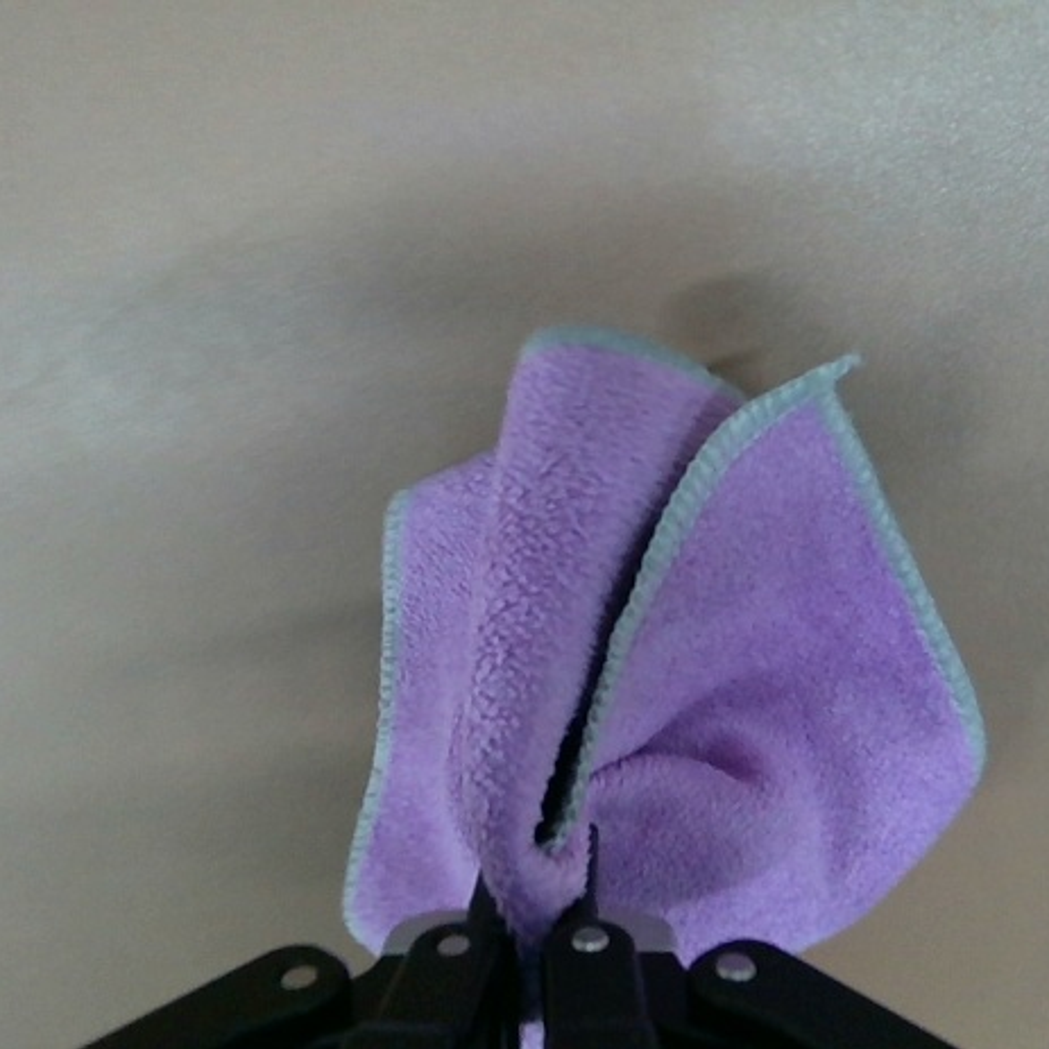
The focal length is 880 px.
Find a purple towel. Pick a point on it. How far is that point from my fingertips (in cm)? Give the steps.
Where the fingertips would meet: pixel (545, 866), depth ≈ 16.4 cm
Purple towel: pixel (671, 560), depth ≈ 14.2 cm
Ahead = object depth − fingertip depth = 14.2 − 16.4 = -2.2 cm
Right of the fingertips ≈ 2.2 cm
Down from the fingertips ≈ -5.8 cm
Total distance = √(ahead² + right² + down²) = √((-2.2)² + 2.2² + (-5.8)²) = 6.6 cm
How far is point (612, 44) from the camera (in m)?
0.173
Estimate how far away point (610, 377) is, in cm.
14.5
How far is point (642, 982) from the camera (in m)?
0.109
